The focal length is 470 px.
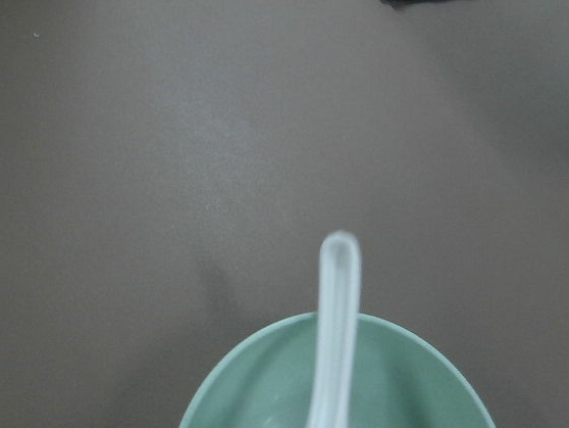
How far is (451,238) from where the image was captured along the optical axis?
307mm

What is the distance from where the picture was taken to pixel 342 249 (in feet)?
0.937

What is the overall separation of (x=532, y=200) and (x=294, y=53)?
0.673 feet

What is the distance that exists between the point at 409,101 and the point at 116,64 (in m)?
0.212

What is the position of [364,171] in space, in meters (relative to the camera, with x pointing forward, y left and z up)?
(0.320, -0.054, 0.029)

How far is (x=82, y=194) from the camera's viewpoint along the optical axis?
0.272m

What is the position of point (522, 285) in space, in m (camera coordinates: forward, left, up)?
(0.299, -0.152, -0.046)

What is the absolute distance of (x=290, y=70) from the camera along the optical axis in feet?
1.155

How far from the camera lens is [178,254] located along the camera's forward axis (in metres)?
0.265

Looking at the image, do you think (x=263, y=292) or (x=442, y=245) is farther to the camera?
(x=442, y=245)

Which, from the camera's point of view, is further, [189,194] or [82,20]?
[82,20]

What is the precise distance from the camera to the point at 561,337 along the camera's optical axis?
11.25 inches

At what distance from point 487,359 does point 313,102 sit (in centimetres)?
20.3

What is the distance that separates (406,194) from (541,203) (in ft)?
0.343

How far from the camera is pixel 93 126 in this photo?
296 mm

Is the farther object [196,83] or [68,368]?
[196,83]

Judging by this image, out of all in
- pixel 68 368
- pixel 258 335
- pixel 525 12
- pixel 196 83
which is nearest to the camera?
pixel 258 335

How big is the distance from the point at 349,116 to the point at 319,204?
0.262ft

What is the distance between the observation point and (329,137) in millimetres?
329

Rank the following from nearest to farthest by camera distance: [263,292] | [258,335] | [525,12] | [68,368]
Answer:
[258,335] → [68,368] → [263,292] → [525,12]

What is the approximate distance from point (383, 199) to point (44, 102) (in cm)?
22.3

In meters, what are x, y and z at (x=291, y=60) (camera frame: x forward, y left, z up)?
(0.358, -0.005, 0.114)

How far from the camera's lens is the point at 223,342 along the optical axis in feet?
0.808
